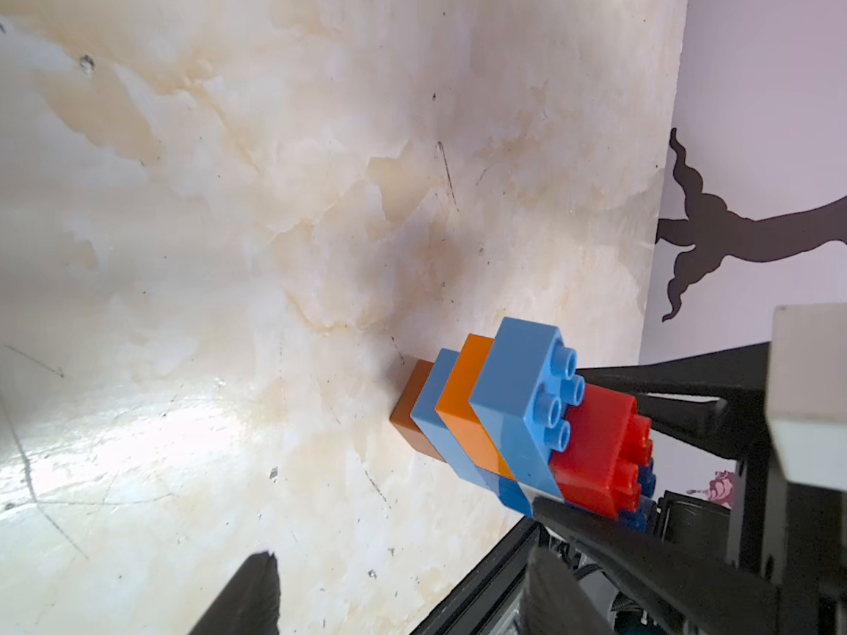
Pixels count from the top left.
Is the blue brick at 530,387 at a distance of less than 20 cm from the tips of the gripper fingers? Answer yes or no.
Yes
